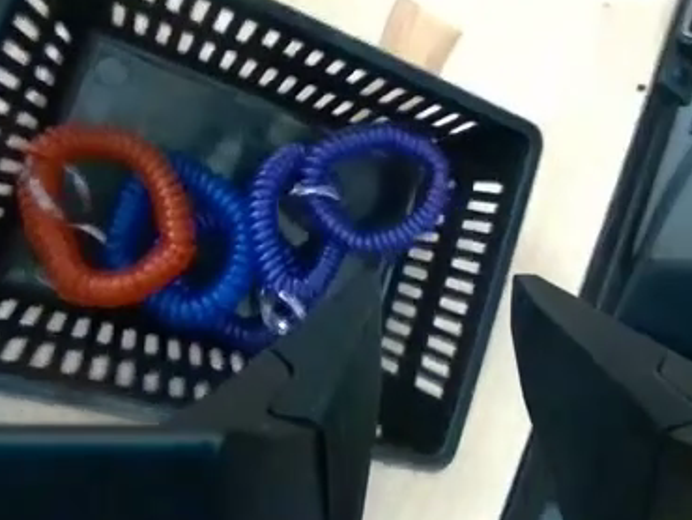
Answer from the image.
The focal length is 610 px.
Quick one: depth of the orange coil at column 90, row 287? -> The orange coil at column 90, row 287 sits about 17.3 centimetres away.
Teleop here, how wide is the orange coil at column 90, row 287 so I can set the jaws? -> I'd put it at 4.4 centimetres.
